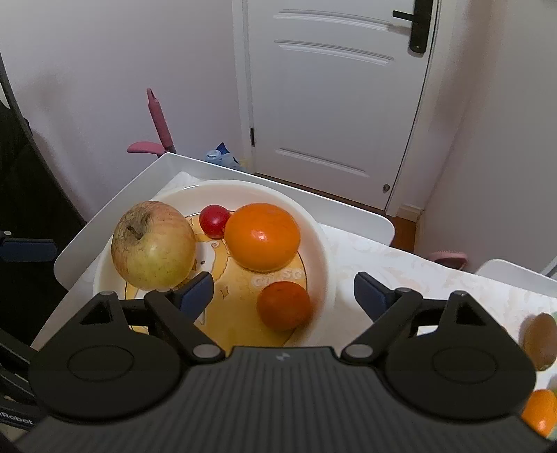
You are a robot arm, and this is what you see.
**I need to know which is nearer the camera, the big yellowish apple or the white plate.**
The big yellowish apple.

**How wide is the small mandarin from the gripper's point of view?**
38 millimetres.

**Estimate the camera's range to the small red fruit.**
227 millimetres.

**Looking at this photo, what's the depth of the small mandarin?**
165 millimetres.

